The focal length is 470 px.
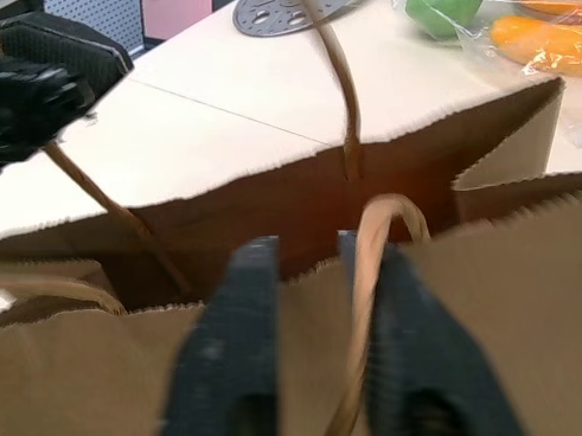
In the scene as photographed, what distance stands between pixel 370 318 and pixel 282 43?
1.842 ft

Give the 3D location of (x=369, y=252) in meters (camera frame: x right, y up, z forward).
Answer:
(0.013, -0.006, 0.081)

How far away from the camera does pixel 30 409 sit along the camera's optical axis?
0.146 m

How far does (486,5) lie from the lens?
43.6 cm

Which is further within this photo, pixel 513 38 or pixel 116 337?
pixel 513 38

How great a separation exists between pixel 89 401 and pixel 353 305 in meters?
0.108

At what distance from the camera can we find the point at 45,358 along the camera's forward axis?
139 millimetres

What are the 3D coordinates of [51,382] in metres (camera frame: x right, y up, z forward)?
(-0.074, -0.051, 0.142)

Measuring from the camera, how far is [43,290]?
137 millimetres

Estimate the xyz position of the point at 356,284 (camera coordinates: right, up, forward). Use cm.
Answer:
(1.1, -1.1, 7.8)

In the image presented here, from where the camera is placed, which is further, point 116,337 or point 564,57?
point 564,57

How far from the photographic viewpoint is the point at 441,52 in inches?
18.24

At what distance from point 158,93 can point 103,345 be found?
48.8cm

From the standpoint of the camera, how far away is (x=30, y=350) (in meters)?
0.138

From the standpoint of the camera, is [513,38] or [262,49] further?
[262,49]

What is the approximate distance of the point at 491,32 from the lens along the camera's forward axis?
1.413 feet

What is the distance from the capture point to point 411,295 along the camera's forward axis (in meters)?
0.075

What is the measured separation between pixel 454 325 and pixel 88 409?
0.123 meters

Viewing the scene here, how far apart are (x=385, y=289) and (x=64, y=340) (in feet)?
0.346

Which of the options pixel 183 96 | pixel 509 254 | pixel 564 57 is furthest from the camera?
pixel 183 96

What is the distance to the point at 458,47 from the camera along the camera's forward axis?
462mm

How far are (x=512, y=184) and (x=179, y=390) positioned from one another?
0.090 meters

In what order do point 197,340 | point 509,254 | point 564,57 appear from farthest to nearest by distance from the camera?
point 564,57, point 509,254, point 197,340
